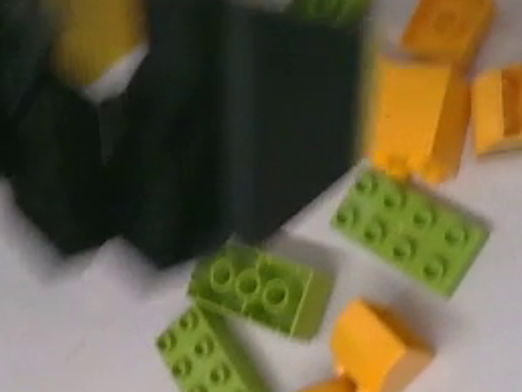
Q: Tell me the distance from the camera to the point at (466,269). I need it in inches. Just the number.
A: 13.1
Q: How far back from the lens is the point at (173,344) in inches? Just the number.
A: 15.0
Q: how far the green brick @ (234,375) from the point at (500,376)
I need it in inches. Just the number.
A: 4.5
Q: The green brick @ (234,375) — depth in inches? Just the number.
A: 14.2
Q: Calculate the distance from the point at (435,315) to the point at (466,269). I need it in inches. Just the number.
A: 0.9
